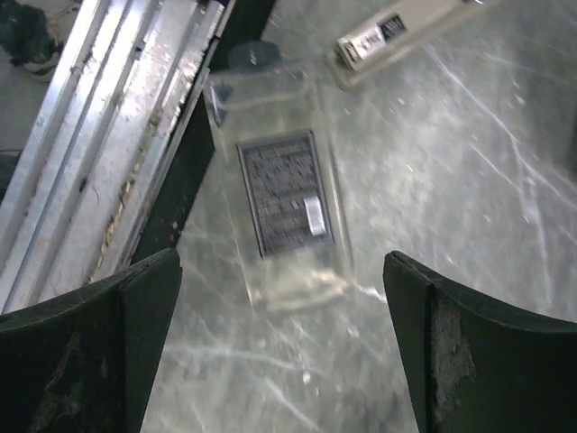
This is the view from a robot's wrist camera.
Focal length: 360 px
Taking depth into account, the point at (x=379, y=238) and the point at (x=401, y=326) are 6.5 inches apart.
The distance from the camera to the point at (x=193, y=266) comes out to 10.6 inches.
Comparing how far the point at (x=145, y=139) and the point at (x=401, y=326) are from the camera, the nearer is the point at (x=401, y=326).
